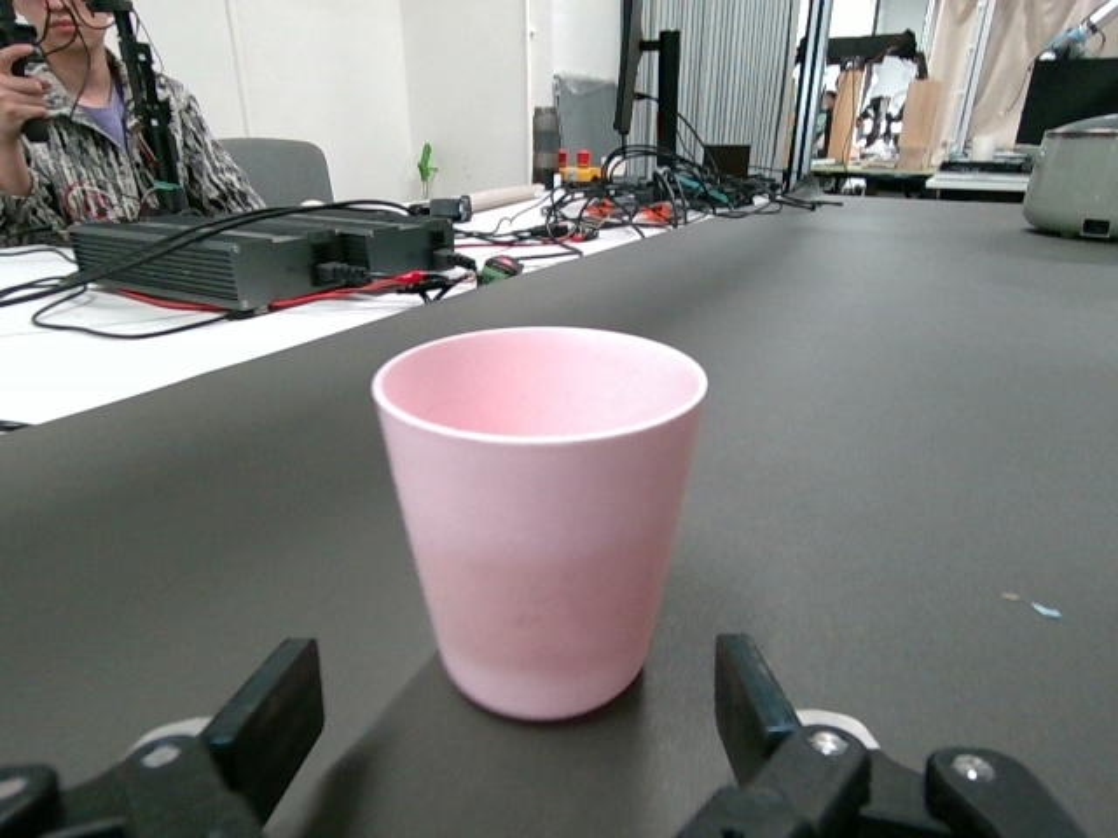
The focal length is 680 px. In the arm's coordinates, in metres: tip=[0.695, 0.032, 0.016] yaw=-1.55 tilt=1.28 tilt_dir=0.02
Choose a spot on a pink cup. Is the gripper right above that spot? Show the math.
Pink cup: pixel (540, 517)
Spot straight below the gripper: (522, 682)
Gap right in the picture ≈ 0.007 m
Gap up in the picture ≈ -0.011 m (as if seen from straight overhead; perspective puts the point's pixel above the landing spot)
Picture right, in the arm's axes = (cos(yaw), sin(yaw)) = (cos(-1.55), sin(-1.55)) = (0.021, -1.000)
Picture up, in the arm's axes = (-sin(yaw), cos(yaw)) = (1.000, 0.021)
Move = gap right · picture right + gap up · picture up = 0.007 · (0.021, -1.000) + (-0.011) · (1.000, 0.021) = (-0.011, -0.007) m
Goal = tip + move = (0.695, 0.032) + (-0.011, -0.007) = (0.684, 0.025) m
Distance to move = √((-0.011)² + (-0.007)²) = 0.013 m
Lined up (within 0.02 m)? 0.013 < 0.02, so yes
